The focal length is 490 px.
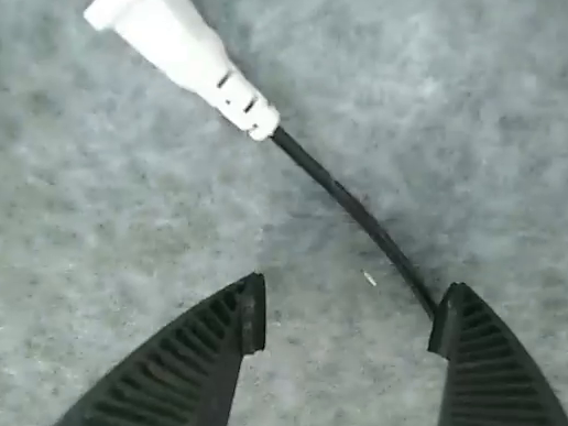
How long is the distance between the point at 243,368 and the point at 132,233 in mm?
48

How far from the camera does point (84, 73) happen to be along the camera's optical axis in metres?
0.107

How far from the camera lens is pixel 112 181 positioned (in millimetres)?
116

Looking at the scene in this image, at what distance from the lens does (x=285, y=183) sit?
0.115m

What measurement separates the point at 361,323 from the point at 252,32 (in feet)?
0.249

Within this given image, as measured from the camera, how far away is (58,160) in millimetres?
115

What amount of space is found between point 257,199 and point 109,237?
1.47 inches

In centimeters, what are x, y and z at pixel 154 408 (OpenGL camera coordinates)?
(-2.2, -3.3, -8.4)

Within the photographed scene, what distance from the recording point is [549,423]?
0.263ft

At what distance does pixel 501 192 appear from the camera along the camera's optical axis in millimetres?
114

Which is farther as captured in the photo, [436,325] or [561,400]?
[561,400]

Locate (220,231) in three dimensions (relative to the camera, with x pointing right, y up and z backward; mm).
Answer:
(-15, -5, -120)

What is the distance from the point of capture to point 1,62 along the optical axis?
0.107 metres

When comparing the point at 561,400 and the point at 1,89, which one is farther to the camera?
the point at 561,400

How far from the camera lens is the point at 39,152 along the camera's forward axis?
0.114 meters

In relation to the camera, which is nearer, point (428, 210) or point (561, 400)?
point (428, 210)

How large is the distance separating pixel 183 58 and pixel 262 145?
26 mm

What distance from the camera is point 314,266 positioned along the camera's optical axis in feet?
0.404

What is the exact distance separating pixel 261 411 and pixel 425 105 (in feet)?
0.312

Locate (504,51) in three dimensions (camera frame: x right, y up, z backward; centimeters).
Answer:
(4.6, 3.4, -10.2)

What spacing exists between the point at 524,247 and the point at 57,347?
0.404ft
